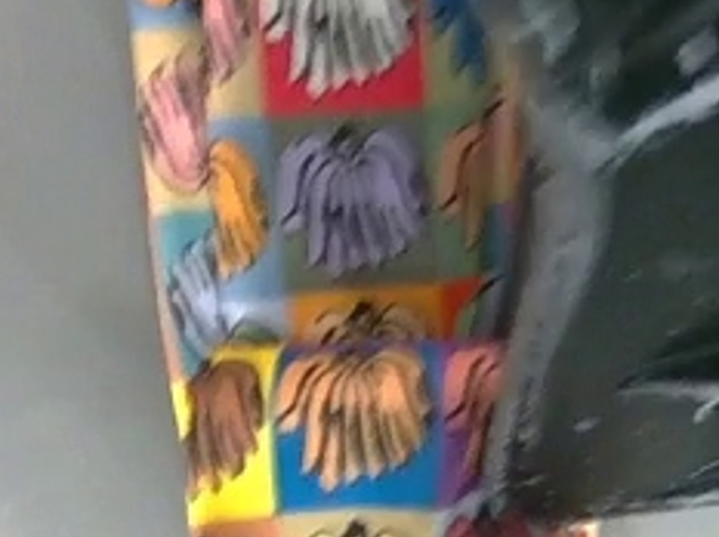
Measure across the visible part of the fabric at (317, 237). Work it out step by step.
True size ~ 4.5 cm
Opposite edges: (156, 256), (509, 216)
Size in pixels = sqrt((509 - 156)**2 + (256 - 216)**2) = 355 px
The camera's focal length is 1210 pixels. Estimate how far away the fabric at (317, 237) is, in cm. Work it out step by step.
Distance from the camera = focal length * true size / size in pixels = 1210 * 4.5 / 355 = 15.3 cm
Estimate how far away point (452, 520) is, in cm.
13.8
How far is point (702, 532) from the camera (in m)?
0.178
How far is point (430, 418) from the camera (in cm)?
13.6
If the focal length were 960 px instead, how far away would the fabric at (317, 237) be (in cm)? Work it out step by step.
Distance from the camera = focal length * true size / size in pixels = 960 * 4.5 / 355 = 12.2 cm
